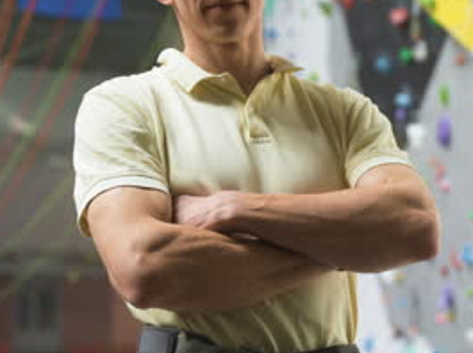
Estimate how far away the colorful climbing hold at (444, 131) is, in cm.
262.1
